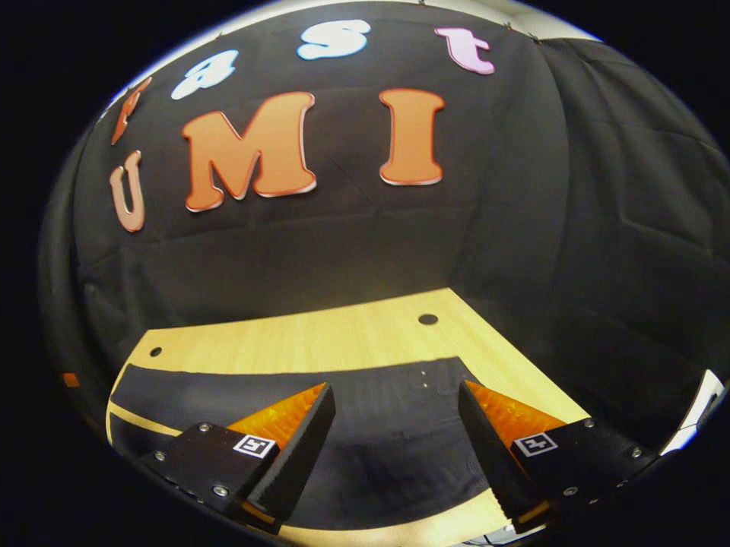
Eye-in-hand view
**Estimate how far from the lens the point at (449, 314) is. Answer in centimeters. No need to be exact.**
64 cm.

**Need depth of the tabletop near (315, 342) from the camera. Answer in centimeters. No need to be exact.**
57 cm.

